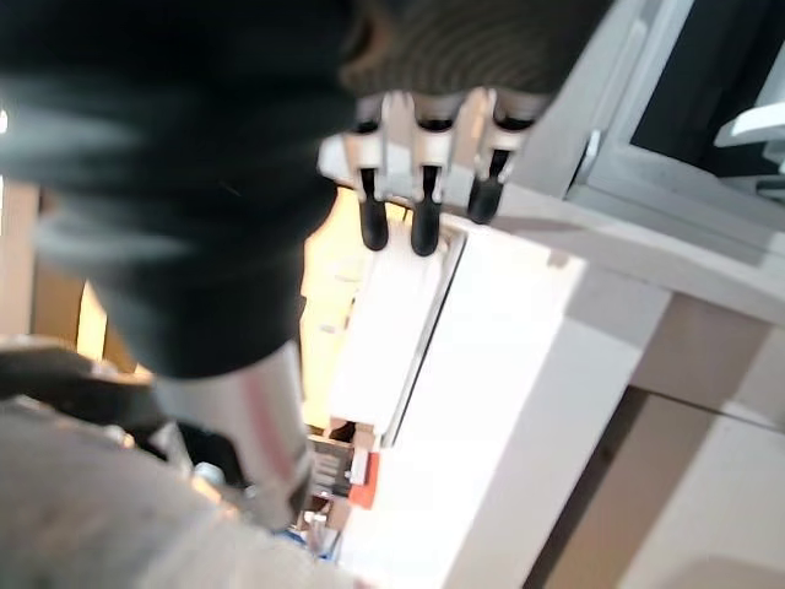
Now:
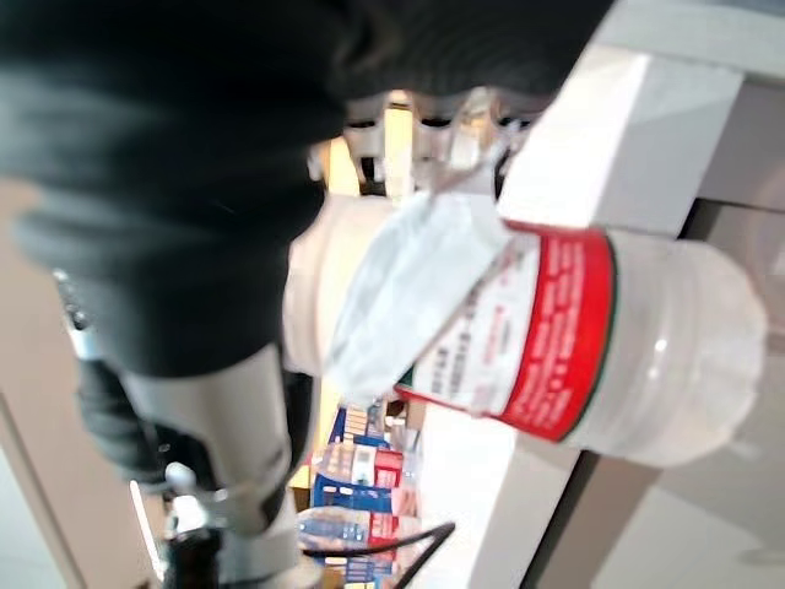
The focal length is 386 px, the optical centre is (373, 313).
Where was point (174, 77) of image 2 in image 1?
on the gripper
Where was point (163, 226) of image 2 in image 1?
on the gripper
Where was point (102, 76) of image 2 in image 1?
on the gripper
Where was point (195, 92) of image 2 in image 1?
on the gripper
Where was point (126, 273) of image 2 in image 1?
on the gripper
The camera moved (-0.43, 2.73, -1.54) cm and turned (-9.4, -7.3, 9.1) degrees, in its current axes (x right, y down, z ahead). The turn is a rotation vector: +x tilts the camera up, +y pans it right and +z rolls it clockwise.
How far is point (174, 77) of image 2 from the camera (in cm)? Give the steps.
Same point in image 1: it moves with the camera, so can't triangulate
Depth ≈ 4.5 cm
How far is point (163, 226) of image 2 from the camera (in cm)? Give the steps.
Same point in image 1: it moves with the camera, so can't triangulate
Depth ≈ 5.6 cm
